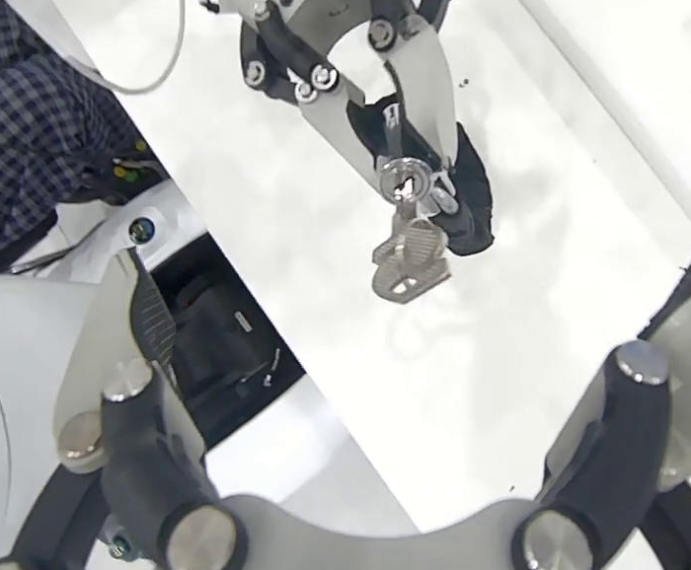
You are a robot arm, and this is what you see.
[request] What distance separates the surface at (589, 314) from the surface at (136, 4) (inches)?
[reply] approx. 22 inches
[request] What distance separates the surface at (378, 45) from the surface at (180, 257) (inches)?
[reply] approx. 29 inches
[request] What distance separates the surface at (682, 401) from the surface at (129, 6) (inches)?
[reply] approx. 23 inches
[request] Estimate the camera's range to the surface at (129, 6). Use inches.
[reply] approx. 19 inches
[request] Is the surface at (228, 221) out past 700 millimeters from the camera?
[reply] no
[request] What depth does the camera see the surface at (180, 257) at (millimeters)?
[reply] approx. 838 millimeters
